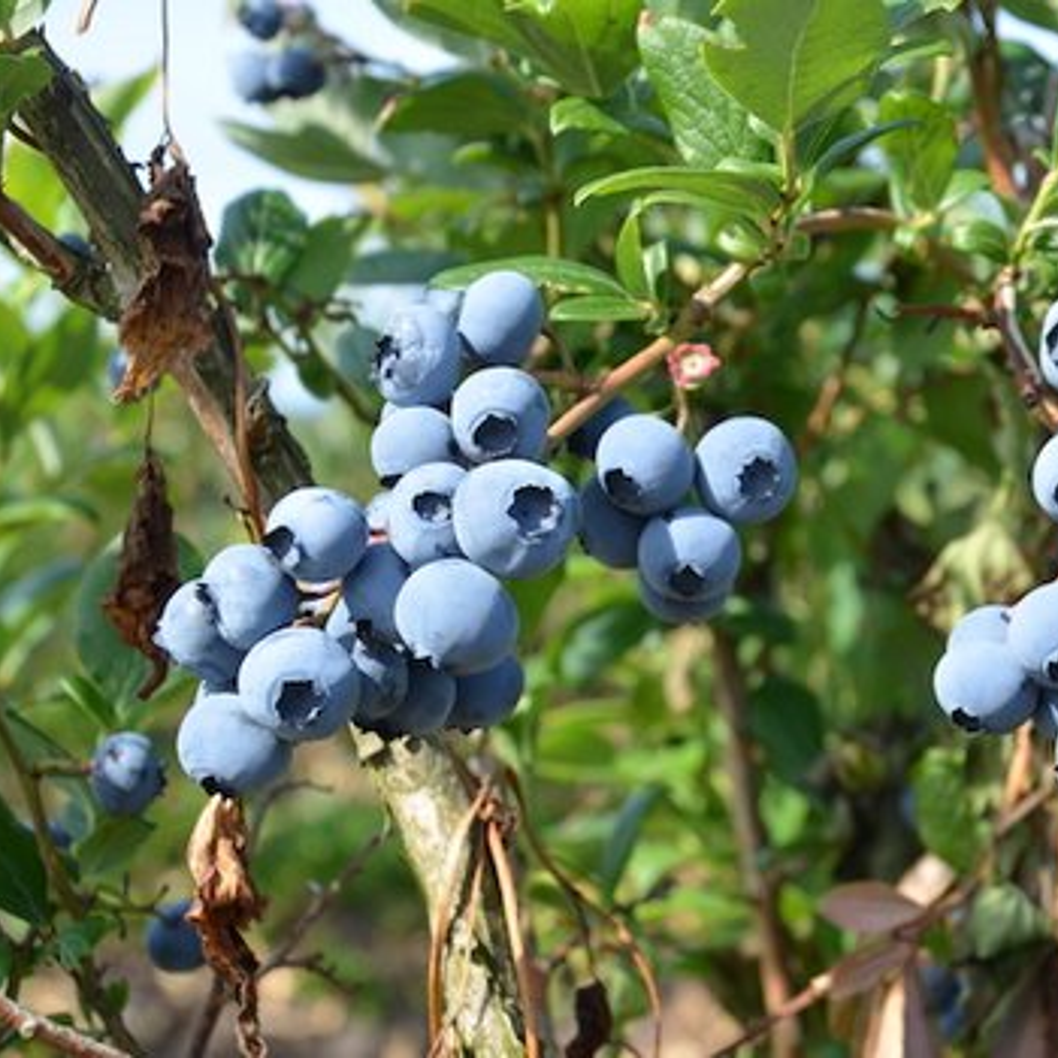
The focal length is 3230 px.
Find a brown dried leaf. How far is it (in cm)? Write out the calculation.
Position in the image: (146, 569)
Edge pixels: (140, 696), (152, 451)
Size in the image = √((152 − 140)² + (696 − 451)²) = 245 px
Actual size ≈ 3.1 cm
Depth = focal length × actual size / size in the image = 3230 × 3.1 / 245 = 40.9 cm
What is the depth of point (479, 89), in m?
0.489
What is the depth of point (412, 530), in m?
0.370
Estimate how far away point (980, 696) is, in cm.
38.8
